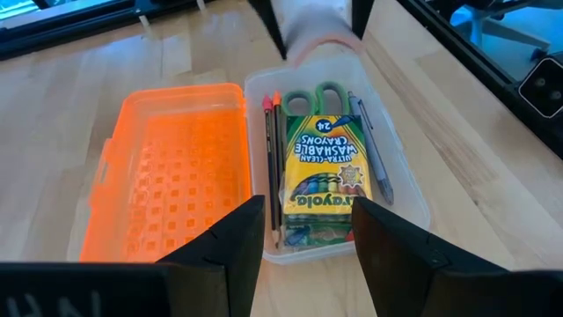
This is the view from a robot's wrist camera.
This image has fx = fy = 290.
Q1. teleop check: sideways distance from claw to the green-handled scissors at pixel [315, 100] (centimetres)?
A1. Best guess: 2.5 centimetres to the right.

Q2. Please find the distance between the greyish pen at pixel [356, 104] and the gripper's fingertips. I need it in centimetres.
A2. About 22.8 centimetres.

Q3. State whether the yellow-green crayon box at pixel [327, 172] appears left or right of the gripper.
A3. Right, no doubt.

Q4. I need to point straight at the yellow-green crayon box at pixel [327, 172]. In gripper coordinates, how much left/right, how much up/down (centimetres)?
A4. It's 2.6 centimetres to the right and 3.5 centimetres down in the gripper's frame.

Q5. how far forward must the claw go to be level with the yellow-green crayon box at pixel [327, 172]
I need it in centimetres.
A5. Roughly 12.5 centimetres ahead of the tips.

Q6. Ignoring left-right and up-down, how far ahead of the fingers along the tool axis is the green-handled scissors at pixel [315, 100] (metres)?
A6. The green-handled scissors at pixel [315, 100]: 0.235 metres.

